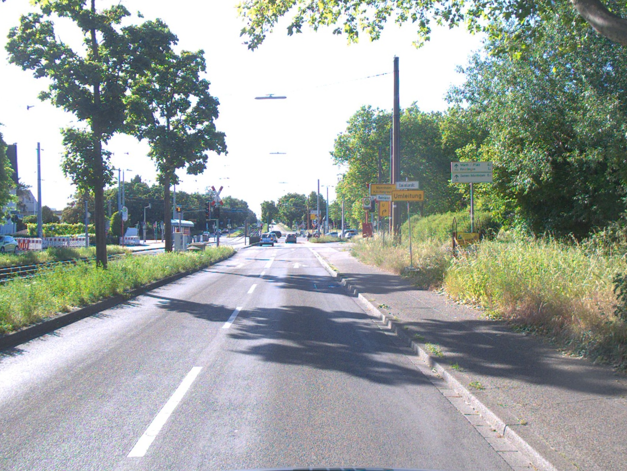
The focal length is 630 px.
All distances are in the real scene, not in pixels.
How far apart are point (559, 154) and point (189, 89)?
598 inches

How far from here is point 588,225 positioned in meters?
25.5

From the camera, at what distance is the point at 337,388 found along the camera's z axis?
6.37 meters

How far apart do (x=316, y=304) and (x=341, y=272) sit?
984 centimetres

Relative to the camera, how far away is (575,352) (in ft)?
24.6

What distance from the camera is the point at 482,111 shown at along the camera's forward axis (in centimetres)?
2753

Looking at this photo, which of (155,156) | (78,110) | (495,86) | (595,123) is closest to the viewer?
(78,110)

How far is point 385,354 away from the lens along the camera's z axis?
326 inches

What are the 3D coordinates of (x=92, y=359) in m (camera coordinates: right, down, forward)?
(-2.76, 1.47, 7.88)

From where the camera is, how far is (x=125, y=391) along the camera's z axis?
613 centimetres

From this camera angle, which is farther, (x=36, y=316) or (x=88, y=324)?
(x=88, y=324)

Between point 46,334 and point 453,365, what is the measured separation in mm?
6239

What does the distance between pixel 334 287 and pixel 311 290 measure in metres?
1.54

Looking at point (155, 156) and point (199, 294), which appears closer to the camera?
point (199, 294)

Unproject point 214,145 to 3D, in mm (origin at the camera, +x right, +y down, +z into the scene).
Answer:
(-4255, -3673, 27077)

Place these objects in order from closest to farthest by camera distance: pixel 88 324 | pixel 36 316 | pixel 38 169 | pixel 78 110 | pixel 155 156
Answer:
pixel 36 316 → pixel 88 324 → pixel 78 110 → pixel 155 156 → pixel 38 169

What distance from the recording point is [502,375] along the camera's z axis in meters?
6.62

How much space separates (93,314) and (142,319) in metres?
1.26

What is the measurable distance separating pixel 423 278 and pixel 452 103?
41.3ft

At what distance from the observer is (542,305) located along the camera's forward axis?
365 inches

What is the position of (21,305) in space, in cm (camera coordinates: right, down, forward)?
(-460, 105, 995)

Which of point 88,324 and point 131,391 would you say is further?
point 88,324

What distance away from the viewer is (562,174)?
23670 millimetres
